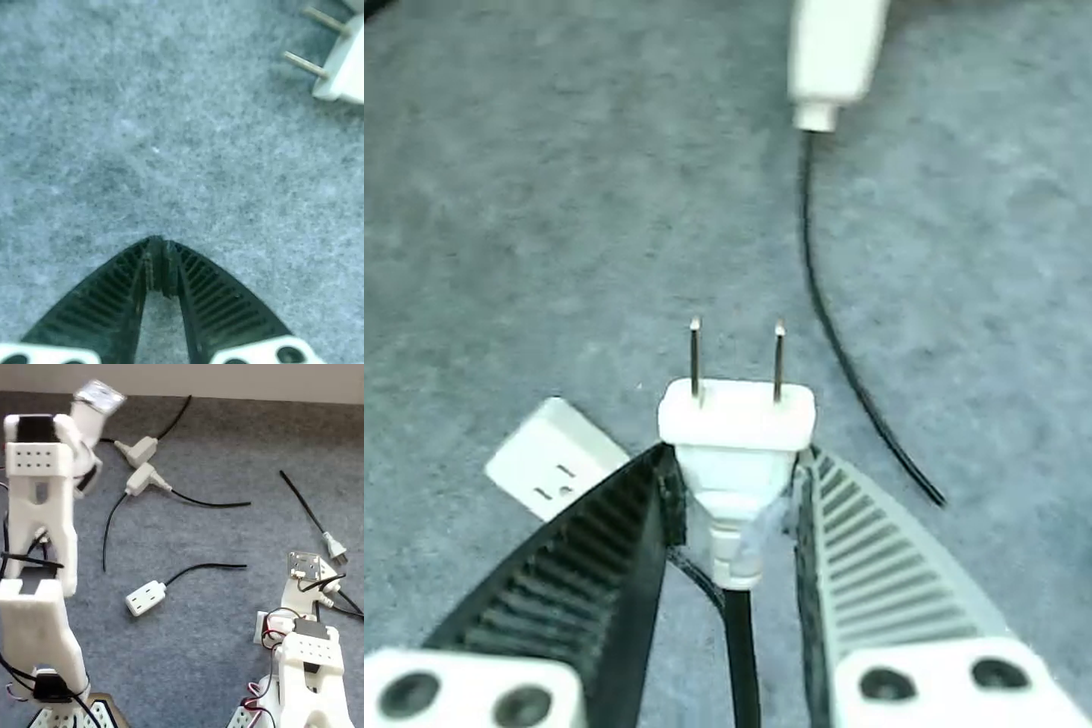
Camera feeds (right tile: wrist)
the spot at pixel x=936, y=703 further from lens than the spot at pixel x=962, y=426 No
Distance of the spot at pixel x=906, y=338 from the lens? 212mm
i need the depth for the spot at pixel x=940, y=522 224mm
